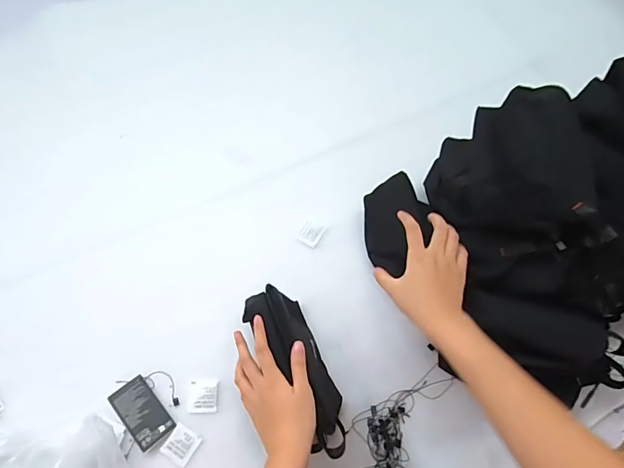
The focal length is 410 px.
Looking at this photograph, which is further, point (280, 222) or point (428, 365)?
point (280, 222)

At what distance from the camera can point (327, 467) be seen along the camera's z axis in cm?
52.7

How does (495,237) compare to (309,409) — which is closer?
(309,409)

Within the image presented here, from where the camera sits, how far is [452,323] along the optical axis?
0.432m

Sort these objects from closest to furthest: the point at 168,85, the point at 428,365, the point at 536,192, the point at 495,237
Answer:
1. the point at 536,192
2. the point at 495,237
3. the point at 428,365
4. the point at 168,85

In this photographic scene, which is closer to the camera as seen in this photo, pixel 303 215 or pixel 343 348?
pixel 343 348

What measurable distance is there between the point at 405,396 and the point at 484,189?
29.6 centimetres

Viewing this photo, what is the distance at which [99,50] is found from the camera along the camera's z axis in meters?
0.887

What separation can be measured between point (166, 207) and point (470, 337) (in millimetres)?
656

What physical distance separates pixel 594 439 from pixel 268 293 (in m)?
0.370

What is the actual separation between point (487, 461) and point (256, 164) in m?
0.698

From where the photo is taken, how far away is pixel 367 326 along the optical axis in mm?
606

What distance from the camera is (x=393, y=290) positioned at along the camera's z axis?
0.493 metres

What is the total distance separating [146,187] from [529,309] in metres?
0.716

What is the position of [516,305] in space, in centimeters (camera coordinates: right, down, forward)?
(25.4, 8.9, 50.8)

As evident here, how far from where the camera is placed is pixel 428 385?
22.26 inches

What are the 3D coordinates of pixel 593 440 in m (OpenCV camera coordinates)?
(0.232, 0.170, 0.338)

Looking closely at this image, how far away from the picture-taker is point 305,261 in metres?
0.656

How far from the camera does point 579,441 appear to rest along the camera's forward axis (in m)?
0.337

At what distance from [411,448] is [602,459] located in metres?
0.257

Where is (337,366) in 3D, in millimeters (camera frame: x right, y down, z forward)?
(36, 189, 583)

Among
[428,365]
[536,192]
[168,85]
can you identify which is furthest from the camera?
[168,85]

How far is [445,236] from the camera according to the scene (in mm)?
506
